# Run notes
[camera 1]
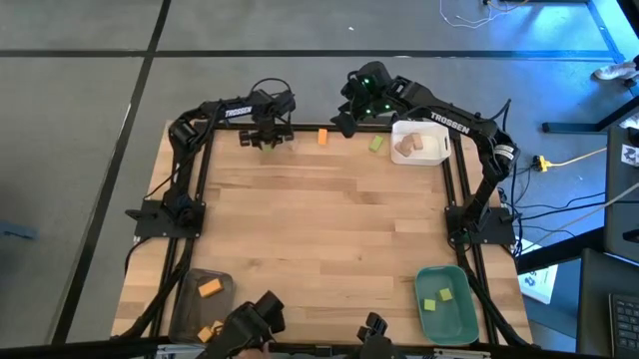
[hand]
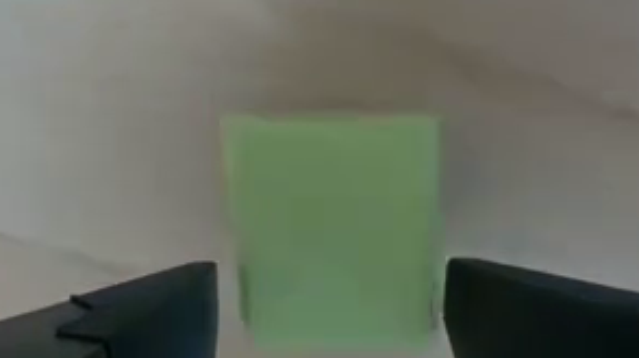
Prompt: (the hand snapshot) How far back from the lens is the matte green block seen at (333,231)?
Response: 11.0 cm.

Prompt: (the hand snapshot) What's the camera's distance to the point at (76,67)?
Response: 11.8 cm.

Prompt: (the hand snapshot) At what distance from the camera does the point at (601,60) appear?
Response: 12.3 cm.

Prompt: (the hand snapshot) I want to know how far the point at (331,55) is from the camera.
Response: 11.9 cm.

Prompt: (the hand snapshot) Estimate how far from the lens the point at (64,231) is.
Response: 12.8 cm.

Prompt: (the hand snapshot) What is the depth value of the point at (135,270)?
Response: 13.0 cm.

